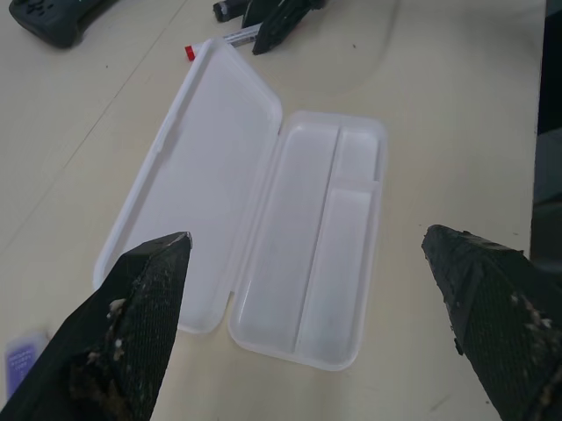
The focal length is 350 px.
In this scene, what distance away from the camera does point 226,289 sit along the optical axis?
0.808 feet

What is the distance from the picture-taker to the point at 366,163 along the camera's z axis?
28.5 cm

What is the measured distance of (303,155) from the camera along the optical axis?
0.295 m

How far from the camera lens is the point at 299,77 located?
13.39 inches

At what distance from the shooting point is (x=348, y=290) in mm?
243

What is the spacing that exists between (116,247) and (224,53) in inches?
6.35

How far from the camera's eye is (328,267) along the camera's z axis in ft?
0.824

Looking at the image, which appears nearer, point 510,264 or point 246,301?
point 510,264

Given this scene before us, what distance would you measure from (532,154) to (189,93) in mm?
271

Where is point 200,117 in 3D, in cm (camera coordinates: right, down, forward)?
(-5.4, -6.5, 23.6)

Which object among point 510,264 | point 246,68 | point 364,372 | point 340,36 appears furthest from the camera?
point 340,36

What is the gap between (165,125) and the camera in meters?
0.211

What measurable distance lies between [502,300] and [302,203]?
21.0 centimetres

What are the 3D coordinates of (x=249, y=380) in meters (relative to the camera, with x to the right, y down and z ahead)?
(-0.020, 0.111, 0.227)

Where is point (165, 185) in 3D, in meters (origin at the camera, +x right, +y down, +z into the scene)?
(-0.071, -0.017, 0.213)

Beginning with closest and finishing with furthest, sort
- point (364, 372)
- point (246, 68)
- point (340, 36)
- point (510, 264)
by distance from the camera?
point (510, 264)
point (364, 372)
point (246, 68)
point (340, 36)

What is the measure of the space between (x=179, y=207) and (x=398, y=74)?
0.244 meters

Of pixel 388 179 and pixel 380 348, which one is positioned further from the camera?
pixel 388 179

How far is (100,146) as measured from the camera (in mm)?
336

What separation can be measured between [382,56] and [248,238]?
0.229 metres

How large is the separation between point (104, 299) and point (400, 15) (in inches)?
16.20

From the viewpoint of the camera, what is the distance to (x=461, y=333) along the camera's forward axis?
8.2 cm

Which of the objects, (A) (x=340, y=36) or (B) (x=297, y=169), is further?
(A) (x=340, y=36)
